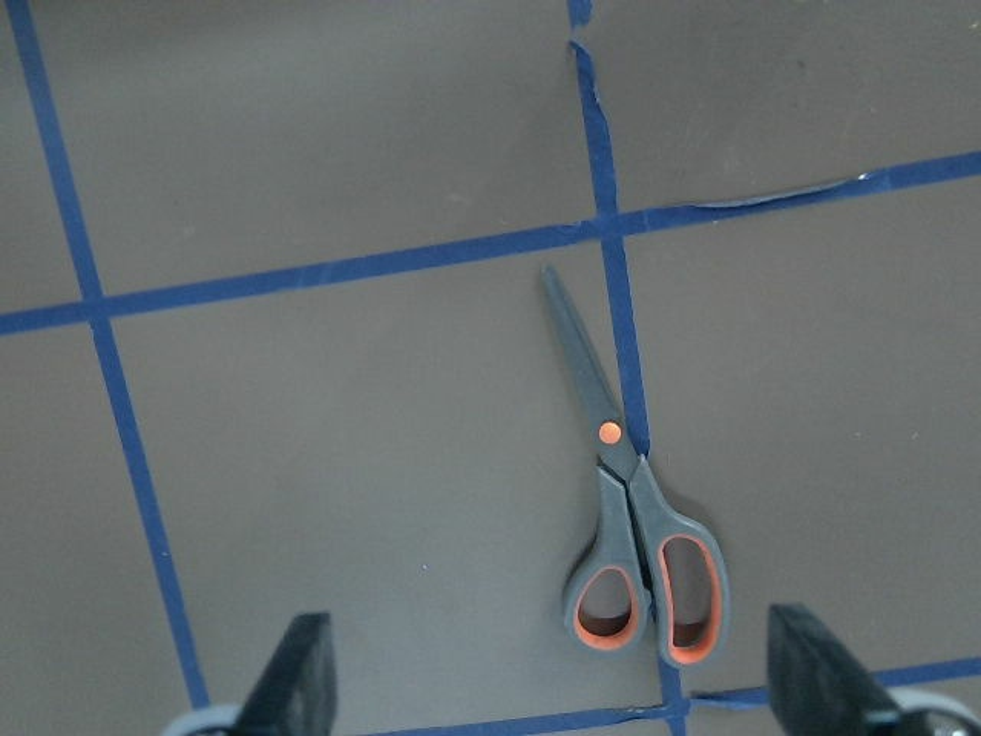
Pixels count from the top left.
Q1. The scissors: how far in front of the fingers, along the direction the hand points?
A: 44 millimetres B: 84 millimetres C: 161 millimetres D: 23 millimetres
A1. C

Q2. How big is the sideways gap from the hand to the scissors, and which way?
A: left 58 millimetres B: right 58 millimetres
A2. B

